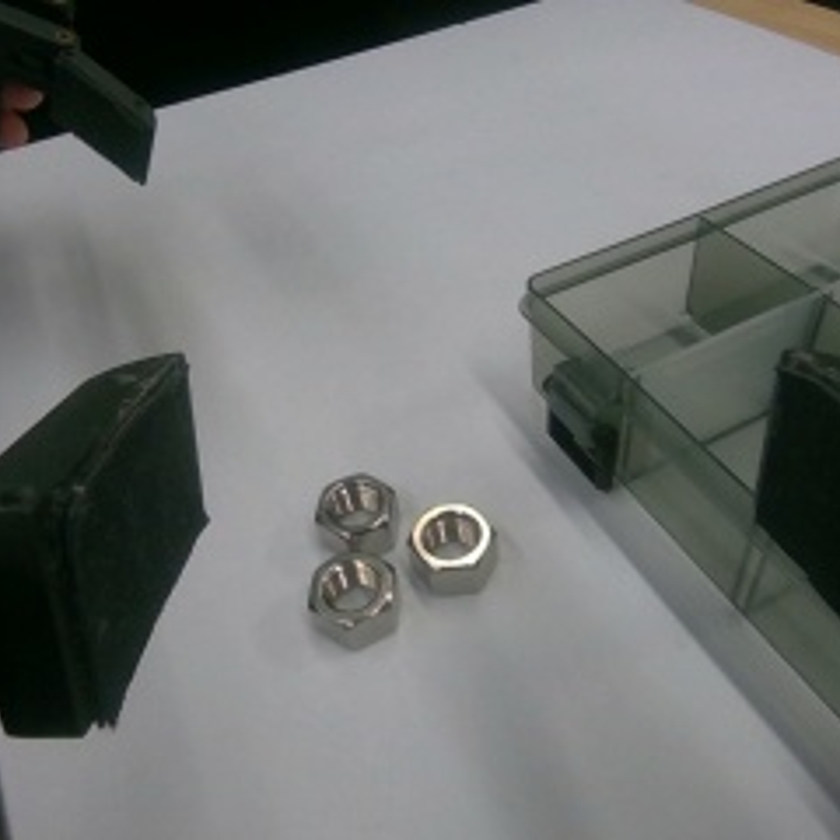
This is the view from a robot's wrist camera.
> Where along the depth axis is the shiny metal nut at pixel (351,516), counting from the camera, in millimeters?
214 mm
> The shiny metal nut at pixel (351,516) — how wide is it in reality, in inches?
0.9 in
